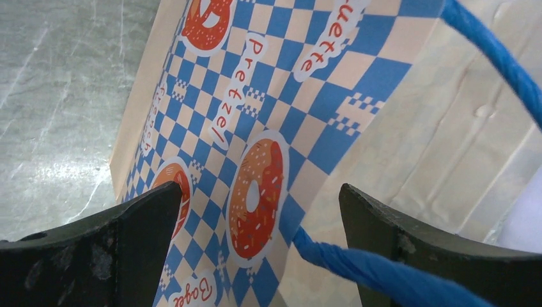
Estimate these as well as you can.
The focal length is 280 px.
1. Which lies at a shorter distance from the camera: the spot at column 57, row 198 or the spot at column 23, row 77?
The spot at column 23, row 77, I think.
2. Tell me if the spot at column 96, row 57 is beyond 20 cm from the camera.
Yes
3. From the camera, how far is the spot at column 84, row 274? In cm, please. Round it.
Somewhere near 7 cm.
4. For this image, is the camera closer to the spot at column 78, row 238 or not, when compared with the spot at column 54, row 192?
Yes
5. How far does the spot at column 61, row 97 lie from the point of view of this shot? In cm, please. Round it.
It's about 27 cm away.
